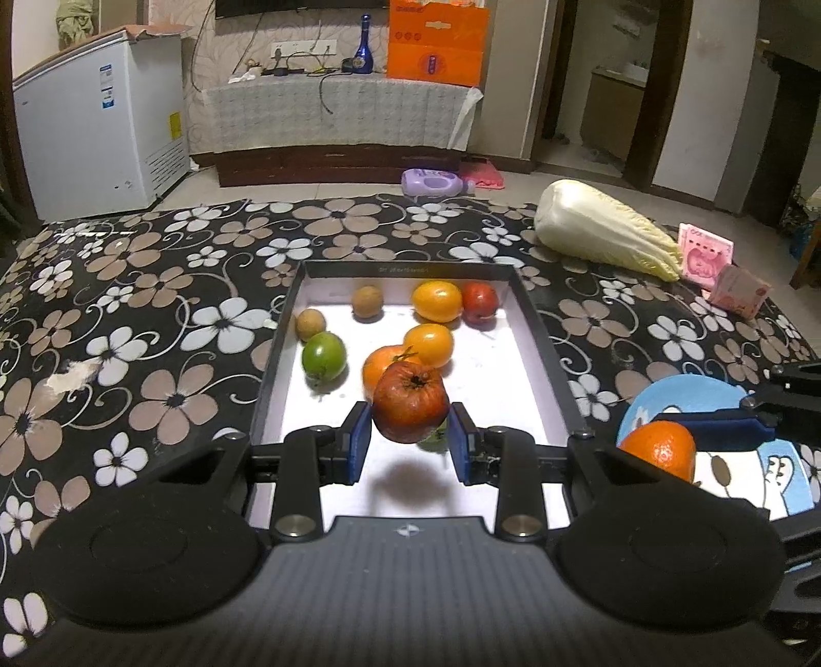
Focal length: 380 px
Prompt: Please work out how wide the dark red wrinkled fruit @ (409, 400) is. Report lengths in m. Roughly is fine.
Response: Roughly 0.03 metres

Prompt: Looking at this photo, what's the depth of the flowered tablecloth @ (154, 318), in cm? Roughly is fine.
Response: Roughly 28 centimetres

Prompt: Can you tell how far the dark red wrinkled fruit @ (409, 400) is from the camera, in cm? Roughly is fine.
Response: Roughly 15 centimetres

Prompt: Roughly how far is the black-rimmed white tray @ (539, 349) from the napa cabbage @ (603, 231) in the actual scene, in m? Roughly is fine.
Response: Roughly 0.21 metres

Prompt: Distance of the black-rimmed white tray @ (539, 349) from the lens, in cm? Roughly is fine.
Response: Roughly 25 centimetres

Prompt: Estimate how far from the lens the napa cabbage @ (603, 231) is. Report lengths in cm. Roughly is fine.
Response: Roughly 37 centimetres

